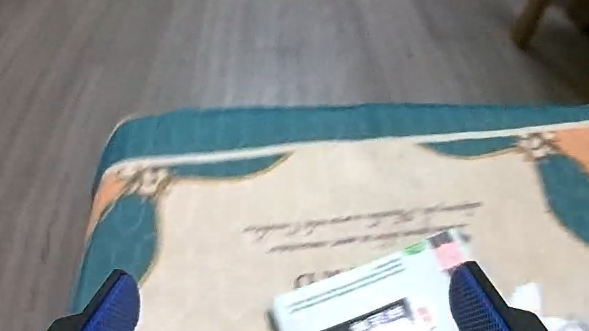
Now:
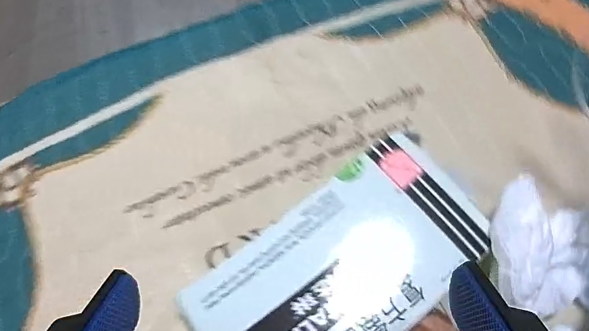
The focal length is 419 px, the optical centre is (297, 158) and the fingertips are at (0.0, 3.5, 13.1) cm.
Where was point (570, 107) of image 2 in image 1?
out of view
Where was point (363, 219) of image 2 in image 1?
[414, 283]
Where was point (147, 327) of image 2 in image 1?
[236, 316]
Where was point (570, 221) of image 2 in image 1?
[560, 324]
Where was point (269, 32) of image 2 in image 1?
[381, 130]
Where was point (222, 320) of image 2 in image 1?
[299, 323]
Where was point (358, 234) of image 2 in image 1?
[408, 291]
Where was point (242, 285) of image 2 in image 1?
[319, 304]
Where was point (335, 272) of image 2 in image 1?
[386, 312]
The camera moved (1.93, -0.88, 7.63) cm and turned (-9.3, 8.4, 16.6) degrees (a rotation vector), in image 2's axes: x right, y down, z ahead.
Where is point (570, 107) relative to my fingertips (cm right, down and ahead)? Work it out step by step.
In image 1: out of view, so can't triangulate
Depth by eye ≈ 21.4 cm
Right of the camera ≈ 16.6 cm
Down from the camera ≈ -3.1 cm
Offset = (right, down, depth) - fingertips = (16.6, -3.1, 21.4) - (0.0, 3.5, 13.1) = (16.6, -6.6, 8.3) cm
Between the fingers? no
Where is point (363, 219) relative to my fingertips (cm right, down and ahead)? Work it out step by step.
In image 1: (414, 283)
Lens distortion: too large to triangulate
Depth by eye ≈ 17.1 cm
Right of the camera = (x - centre x) * depth / focal length = (363 - 297) * 17.1 / 419 = 2.7 cm
Down from the camera = (y - centre y) * depth / focal length = (219 - 158) * 17.1 / 419 = 2.5 cm
Offset = (right, down, depth) - fingertips = (2.7, 2.5, 17.1) - (0.0, 3.5, 13.1) = (2.7, -1.0, 4.0) cm
Between the fingers? no
